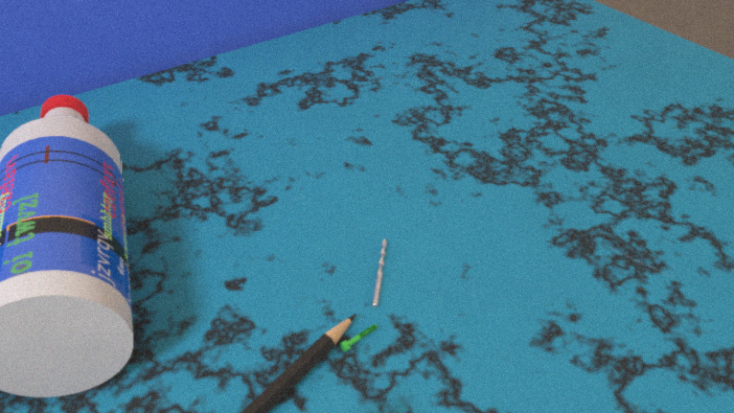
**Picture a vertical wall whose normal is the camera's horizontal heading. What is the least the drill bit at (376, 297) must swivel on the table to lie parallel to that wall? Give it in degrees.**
82

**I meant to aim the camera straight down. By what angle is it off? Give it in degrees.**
50

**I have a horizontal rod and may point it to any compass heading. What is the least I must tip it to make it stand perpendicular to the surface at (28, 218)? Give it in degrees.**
85

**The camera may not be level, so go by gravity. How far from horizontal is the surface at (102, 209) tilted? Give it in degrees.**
54

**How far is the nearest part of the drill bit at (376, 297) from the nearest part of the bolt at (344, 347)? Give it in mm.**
13

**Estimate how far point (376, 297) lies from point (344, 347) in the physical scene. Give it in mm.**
38

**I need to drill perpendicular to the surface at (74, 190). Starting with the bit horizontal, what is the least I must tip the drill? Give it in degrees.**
61

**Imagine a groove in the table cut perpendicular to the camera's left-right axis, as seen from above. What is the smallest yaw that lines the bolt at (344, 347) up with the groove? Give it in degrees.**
49

